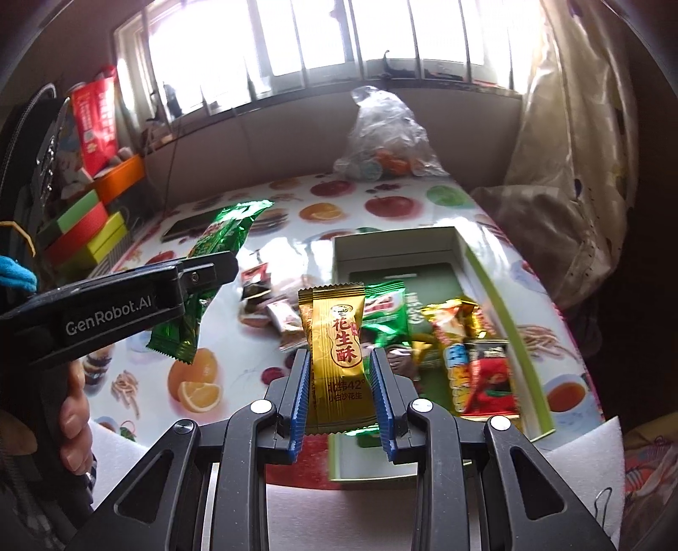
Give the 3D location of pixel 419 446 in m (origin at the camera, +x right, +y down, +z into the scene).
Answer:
(0.024, 0.045, 0.063)

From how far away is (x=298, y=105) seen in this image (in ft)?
1.710

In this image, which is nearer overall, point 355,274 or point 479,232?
point 355,274

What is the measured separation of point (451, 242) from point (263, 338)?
24.0cm

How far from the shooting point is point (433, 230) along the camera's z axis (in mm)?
285

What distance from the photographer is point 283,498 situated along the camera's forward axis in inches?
5.31

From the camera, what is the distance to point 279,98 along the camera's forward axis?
0.515 metres

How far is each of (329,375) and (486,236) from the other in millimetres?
313

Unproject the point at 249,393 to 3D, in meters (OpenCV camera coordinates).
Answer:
(-0.077, 0.092, 0.208)

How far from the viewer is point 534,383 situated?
0.139 metres

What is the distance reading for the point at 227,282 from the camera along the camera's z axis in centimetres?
14.0

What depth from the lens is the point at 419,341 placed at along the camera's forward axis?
205 mm

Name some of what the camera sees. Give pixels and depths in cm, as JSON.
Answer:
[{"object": "open box", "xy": [493, 305], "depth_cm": 20.8}]

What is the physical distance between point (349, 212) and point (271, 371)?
0.951 ft

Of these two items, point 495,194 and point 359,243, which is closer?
point 359,243

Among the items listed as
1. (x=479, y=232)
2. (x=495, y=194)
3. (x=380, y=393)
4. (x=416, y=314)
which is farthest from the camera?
(x=495, y=194)

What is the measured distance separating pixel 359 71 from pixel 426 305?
1.943ft

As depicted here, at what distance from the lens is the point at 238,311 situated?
0.285 m
